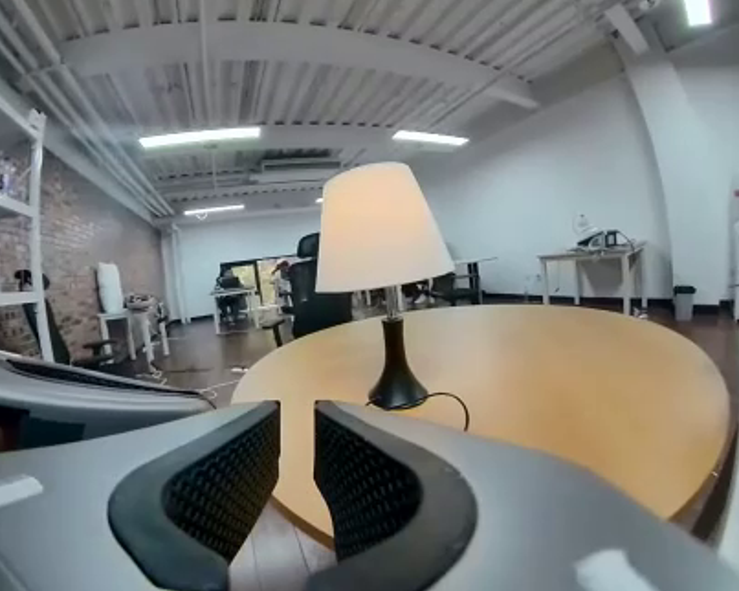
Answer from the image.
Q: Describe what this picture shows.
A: A gripper points toward a round wooden table holding a lamp with a white shade, in an open office with desks and chairs in the background.
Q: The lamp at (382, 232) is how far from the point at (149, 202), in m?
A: 5.12m
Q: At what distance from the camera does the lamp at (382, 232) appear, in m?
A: 0.36m
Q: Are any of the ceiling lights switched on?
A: Yes, several of the ceiling lights are on.
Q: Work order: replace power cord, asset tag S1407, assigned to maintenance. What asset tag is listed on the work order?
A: Asset tag S1407
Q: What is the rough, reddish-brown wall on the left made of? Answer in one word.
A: Brick
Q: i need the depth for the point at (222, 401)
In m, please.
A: 1.95m
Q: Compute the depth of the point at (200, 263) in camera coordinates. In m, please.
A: 4.33m
